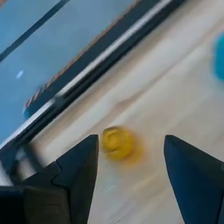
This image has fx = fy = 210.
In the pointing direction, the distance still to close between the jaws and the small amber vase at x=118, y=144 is 0.189 meters.
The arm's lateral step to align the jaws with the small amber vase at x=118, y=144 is 0.006 meters to the left.
